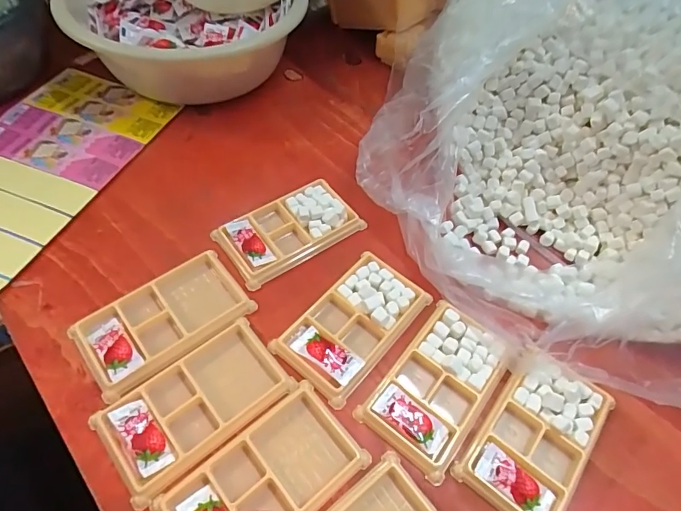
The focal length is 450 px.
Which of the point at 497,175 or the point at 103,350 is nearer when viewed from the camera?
the point at 103,350

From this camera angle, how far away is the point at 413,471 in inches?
13.35

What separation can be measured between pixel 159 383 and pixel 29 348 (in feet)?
0.379

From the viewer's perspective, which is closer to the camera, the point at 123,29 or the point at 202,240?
the point at 202,240

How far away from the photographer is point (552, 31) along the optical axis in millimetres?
469

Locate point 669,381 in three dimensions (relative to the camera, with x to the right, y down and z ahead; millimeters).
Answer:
(269, 102, 367)

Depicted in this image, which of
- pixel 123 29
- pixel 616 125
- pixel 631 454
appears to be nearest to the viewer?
pixel 631 454

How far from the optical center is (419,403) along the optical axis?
0.358 metres

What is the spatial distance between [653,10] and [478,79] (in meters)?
0.205

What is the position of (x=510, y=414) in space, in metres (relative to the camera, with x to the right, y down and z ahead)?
(0.140, 0.131, 0.371)

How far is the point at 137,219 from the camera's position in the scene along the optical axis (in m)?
0.465

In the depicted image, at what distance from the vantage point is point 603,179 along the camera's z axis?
46.4 centimetres

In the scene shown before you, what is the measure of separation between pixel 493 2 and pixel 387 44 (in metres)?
0.188

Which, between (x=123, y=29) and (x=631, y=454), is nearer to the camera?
(x=631, y=454)

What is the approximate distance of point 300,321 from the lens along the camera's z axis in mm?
395

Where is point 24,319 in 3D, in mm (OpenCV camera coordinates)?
(-272, 55, 387)

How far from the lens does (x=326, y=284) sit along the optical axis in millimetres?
422

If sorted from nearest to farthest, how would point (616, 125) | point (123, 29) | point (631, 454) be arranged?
point (631, 454), point (616, 125), point (123, 29)

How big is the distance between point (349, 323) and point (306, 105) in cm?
31.4

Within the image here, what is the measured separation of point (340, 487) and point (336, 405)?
6.0cm

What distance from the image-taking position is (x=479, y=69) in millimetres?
428

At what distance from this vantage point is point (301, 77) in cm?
62.3

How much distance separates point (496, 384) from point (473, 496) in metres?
0.090
